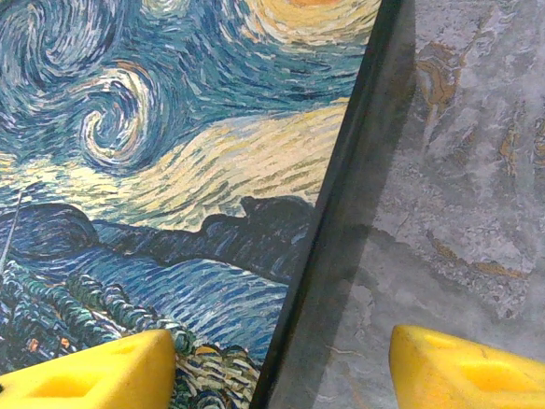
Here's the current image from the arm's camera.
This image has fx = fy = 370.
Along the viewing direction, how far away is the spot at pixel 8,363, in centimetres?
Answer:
11
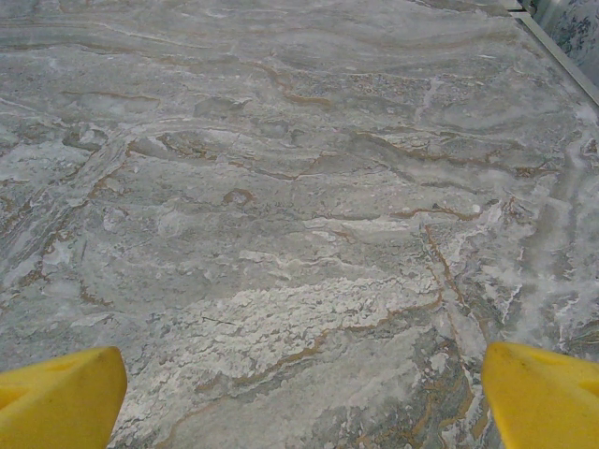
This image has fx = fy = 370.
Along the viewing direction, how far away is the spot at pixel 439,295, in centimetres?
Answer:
16
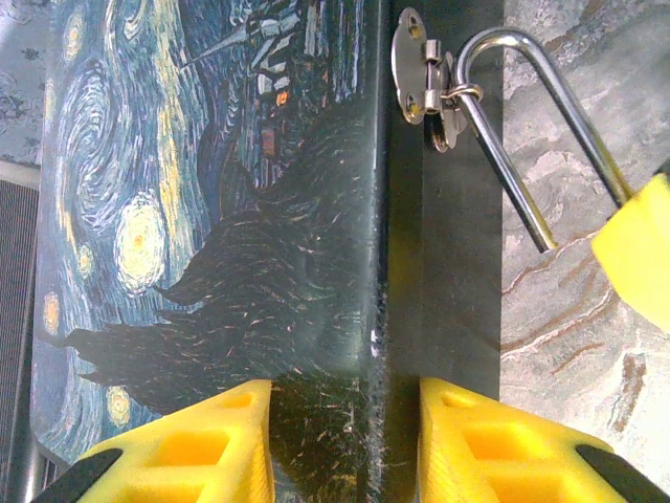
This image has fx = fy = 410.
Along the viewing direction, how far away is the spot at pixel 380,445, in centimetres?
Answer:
7
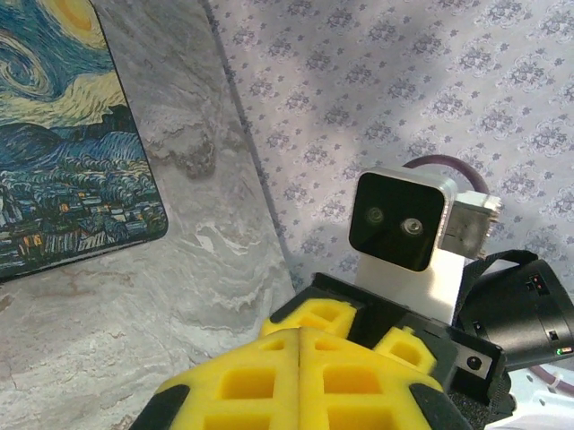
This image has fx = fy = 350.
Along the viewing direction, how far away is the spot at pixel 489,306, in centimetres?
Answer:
19
